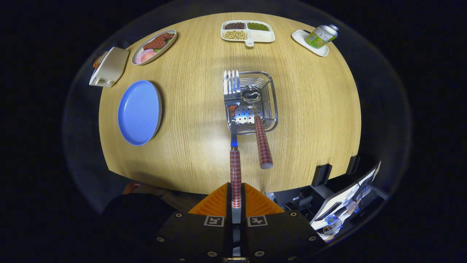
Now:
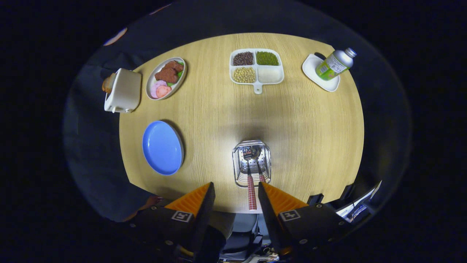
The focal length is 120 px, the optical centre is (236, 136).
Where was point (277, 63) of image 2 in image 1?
[268, 30]
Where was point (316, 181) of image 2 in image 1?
[321, 146]
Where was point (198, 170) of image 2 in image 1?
[178, 134]
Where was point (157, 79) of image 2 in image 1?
[145, 48]
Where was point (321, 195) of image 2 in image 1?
[328, 165]
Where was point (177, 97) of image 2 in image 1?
[162, 58]
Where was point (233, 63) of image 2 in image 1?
[225, 28]
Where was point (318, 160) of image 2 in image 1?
[320, 117]
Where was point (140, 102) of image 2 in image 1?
[123, 73]
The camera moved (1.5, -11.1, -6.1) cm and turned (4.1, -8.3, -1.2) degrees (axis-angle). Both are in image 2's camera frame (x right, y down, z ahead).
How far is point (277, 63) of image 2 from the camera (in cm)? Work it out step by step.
Same point in image 1: (268, 30)
Lens distortion: too large to triangulate
Estimated depth: about 27.1 cm
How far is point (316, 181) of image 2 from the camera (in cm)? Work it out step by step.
Same point in image 1: (321, 146)
Lens distortion: too large to triangulate
Estimated depth: about 27.9 cm
